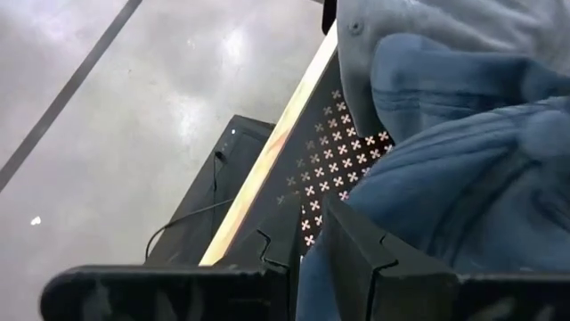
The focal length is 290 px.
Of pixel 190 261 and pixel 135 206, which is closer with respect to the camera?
pixel 190 261

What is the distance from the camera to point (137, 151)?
130.4 centimetres

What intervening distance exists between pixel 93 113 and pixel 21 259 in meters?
0.693

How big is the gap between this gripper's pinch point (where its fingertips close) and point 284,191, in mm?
104

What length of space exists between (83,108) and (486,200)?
1695mm

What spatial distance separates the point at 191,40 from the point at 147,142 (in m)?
0.565

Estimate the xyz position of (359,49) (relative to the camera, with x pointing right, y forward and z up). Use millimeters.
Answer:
(45, 180, 71)

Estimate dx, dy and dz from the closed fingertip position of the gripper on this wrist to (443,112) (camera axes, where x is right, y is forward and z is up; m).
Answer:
(0.065, 0.028, 0.043)

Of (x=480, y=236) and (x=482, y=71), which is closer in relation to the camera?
(x=480, y=236)

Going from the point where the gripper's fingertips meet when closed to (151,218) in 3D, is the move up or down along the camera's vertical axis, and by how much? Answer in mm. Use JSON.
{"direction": "down", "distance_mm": 217}

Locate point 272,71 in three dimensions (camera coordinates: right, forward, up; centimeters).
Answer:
(-7.0, 135.9, 42.8)

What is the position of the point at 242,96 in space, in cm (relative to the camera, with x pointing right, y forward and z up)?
(-20.5, 133.4, 30.5)

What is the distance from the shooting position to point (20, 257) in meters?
1.214

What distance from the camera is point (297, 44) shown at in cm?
139.2

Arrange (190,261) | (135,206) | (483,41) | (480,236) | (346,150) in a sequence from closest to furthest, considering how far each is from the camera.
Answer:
(480,236)
(483,41)
(346,150)
(190,261)
(135,206)

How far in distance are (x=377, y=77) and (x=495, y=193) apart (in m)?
0.087

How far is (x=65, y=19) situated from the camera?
156.2 centimetres

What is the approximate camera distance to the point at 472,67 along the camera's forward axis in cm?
13.1

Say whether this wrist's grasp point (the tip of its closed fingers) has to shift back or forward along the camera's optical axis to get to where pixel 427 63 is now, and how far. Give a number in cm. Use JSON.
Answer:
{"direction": "forward", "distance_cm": 3.2}

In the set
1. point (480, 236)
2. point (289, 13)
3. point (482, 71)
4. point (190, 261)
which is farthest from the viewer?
point (289, 13)

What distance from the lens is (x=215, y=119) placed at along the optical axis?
4.313ft

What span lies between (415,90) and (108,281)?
0.149 meters

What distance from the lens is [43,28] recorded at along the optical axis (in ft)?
5.095

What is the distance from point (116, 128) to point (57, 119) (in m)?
0.320

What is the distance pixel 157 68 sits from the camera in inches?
55.99

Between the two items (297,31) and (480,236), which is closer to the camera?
(480,236)

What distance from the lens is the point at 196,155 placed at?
1272 mm
